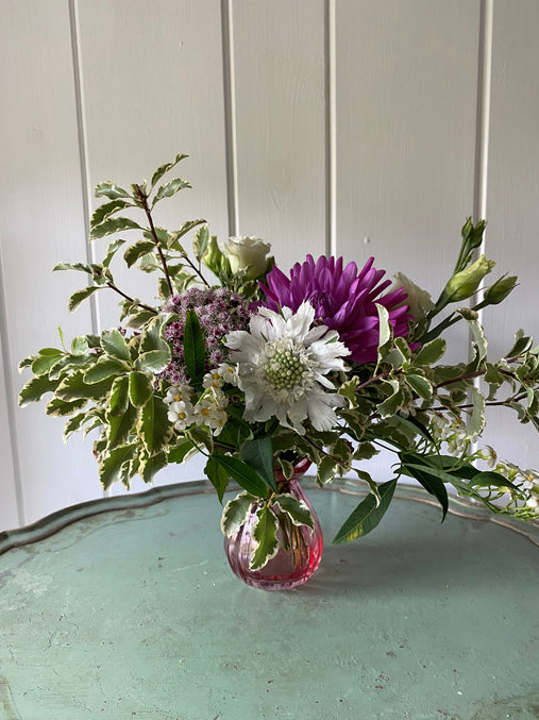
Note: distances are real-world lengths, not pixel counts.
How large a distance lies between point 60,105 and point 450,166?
586mm

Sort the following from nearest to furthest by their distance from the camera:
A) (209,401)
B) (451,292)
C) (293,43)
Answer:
(209,401), (451,292), (293,43)

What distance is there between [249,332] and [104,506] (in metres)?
0.45

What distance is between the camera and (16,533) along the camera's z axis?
83 cm

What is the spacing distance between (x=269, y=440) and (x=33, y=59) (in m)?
0.76

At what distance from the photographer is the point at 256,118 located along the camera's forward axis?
3.20 feet

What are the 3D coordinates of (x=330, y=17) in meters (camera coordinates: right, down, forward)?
(0.08, -0.48, 0.94)

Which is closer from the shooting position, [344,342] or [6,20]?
[344,342]

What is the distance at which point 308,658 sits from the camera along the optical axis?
59 cm

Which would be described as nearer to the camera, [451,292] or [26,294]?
[451,292]

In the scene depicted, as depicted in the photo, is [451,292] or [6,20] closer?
[451,292]

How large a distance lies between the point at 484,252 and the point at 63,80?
26.5 inches

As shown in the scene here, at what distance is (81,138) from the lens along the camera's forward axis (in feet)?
3.33

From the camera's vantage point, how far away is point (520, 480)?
1.02m

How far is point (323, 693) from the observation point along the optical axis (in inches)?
21.5

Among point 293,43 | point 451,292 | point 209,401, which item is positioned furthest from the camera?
point 293,43

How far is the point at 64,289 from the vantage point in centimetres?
107

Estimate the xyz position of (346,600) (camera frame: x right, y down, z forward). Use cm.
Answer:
(8, 25, 68)

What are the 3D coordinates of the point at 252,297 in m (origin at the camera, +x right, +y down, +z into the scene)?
(-0.02, -0.07, 0.72)

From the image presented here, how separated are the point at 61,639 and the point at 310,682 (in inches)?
9.5

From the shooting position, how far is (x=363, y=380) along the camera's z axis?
611 millimetres

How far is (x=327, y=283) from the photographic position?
58 cm

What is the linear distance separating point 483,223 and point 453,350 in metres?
0.35
